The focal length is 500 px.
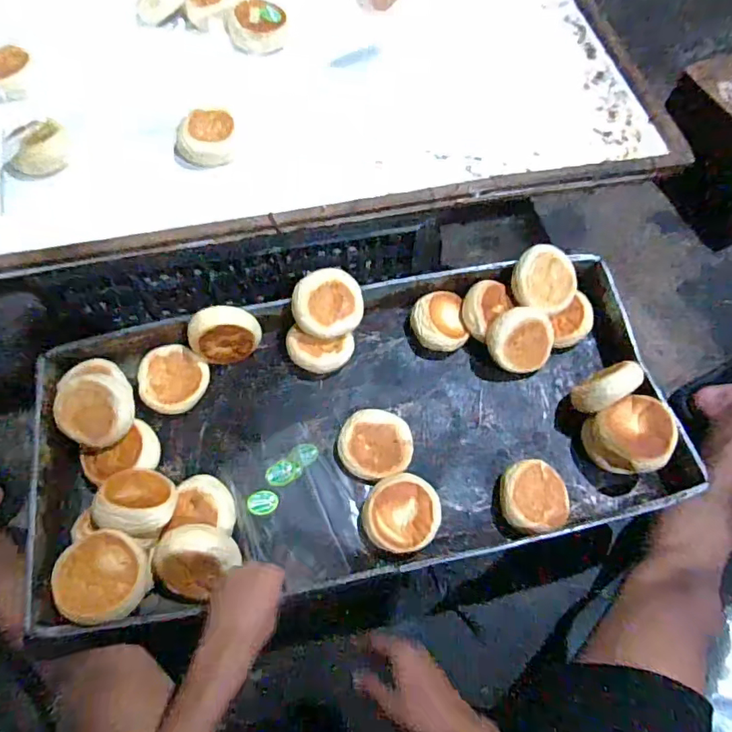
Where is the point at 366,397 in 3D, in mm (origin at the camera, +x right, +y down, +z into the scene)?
(1, 46, 730)

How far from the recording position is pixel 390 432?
0.666 m

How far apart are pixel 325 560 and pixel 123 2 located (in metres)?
1.013

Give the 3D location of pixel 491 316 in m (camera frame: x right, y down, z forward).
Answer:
(0.183, -0.073, 0.730)

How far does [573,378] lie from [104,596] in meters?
0.672

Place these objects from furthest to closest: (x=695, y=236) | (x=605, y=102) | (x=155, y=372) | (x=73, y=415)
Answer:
(x=695, y=236), (x=605, y=102), (x=155, y=372), (x=73, y=415)

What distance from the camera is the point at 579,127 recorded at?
2.560 feet

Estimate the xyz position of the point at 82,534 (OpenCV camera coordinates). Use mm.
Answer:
(-336, 200, 590)

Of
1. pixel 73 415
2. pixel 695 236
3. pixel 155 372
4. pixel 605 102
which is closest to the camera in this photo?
pixel 73 415

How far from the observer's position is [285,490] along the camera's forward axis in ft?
2.200

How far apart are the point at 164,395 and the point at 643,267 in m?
0.971

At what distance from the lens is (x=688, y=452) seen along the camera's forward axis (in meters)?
0.637

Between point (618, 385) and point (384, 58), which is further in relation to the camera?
point (384, 58)

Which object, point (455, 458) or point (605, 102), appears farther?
point (605, 102)

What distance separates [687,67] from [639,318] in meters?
0.528

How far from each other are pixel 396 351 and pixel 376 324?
0.051 m

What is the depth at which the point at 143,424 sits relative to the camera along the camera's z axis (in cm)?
69.2

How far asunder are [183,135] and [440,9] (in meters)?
0.541

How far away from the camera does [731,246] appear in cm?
102.5

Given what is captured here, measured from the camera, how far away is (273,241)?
75.6cm

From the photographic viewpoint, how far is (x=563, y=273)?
0.732 metres

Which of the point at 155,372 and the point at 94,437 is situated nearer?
the point at 94,437

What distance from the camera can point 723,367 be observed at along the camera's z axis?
898 millimetres
